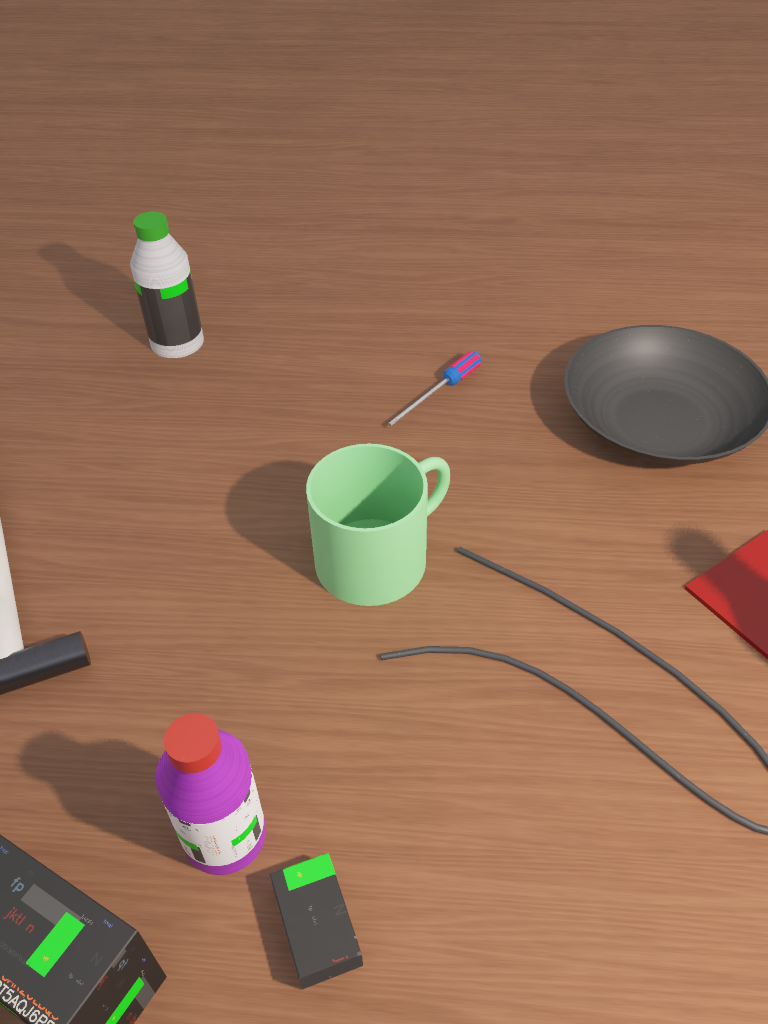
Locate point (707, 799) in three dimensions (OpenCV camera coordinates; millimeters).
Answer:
(212, 189, 616)

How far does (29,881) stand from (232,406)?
1.605ft

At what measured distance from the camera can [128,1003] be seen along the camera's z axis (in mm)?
519

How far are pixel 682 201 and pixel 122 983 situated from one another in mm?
1015

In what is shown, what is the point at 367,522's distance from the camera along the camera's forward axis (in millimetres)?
786

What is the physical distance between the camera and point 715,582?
0.736 metres

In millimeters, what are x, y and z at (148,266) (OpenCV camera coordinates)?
(-218, -228, 870)

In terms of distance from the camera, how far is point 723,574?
74.1 centimetres

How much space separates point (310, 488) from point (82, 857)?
292mm

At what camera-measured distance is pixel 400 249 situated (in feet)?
3.506

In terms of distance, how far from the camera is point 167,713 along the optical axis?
67.2cm

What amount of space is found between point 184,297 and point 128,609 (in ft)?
1.079

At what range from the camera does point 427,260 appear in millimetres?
1053

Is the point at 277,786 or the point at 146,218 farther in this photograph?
the point at 146,218

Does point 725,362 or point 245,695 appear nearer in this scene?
point 245,695

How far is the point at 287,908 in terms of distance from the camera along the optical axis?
21.91 inches

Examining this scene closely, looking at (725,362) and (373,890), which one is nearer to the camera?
(373,890)
